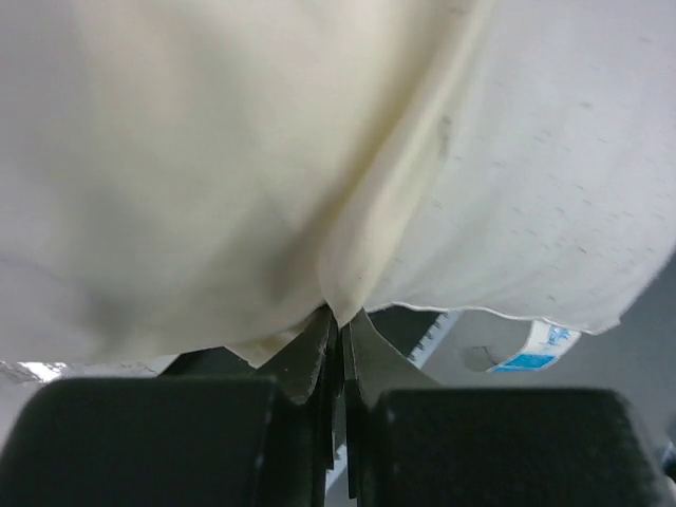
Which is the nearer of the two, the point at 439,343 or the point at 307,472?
the point at 307,472

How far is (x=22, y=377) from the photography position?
0.197 metres

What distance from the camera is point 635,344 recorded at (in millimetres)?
424

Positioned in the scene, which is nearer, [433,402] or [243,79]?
[433,402]

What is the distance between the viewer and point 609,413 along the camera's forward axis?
0.033m

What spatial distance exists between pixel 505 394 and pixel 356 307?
0.098 m

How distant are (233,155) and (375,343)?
3.45 inches

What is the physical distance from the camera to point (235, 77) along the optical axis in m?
0.138

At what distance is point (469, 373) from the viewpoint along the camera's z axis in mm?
323

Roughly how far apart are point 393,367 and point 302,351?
0.022 meters

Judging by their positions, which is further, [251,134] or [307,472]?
[251,134]

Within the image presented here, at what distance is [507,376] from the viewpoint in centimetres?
34.1

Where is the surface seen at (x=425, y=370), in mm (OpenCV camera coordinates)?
(60, 86, 307)

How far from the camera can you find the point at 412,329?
0.299 meters

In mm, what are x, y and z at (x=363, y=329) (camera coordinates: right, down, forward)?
(5, 20, 111)

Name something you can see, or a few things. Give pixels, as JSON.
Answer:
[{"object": "pillowcase", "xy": [180, 158]}, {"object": "pillow", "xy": [570, 158]}]

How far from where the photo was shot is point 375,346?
0.098m
